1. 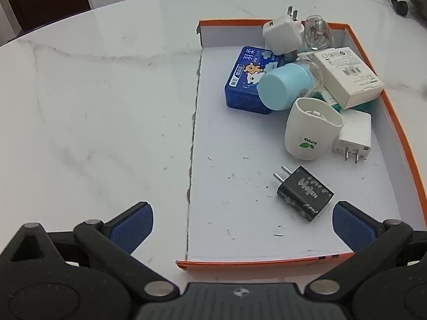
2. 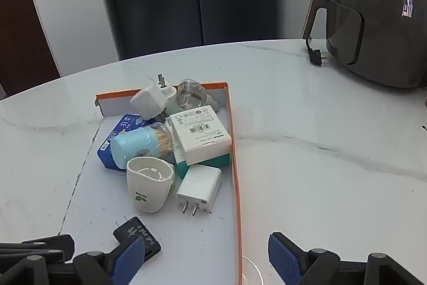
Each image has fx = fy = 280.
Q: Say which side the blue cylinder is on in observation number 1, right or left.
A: right
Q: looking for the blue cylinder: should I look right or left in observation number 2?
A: left
